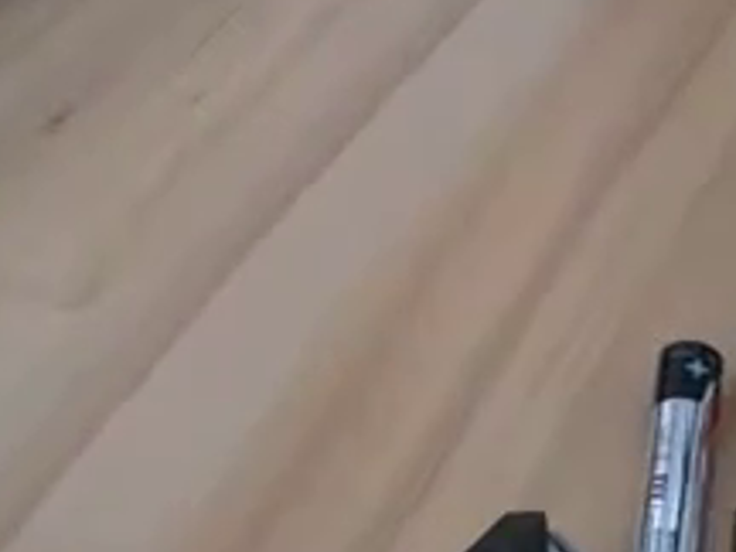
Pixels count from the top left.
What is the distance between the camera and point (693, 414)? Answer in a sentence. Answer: I'd estimate 15.6 cm.
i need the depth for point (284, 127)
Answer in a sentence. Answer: Its depth is about 23.7 cm.
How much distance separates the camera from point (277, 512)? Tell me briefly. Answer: 16.9 cm, roughly.
